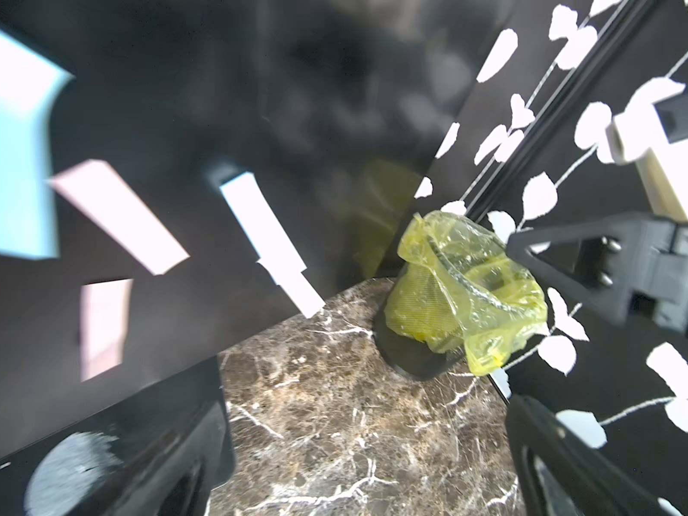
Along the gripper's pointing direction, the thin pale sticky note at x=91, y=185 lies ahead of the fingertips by 7.1 cm.
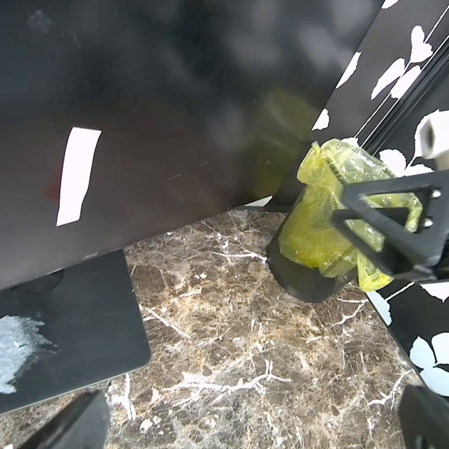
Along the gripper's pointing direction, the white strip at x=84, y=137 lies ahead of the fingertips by 15.2 cm.
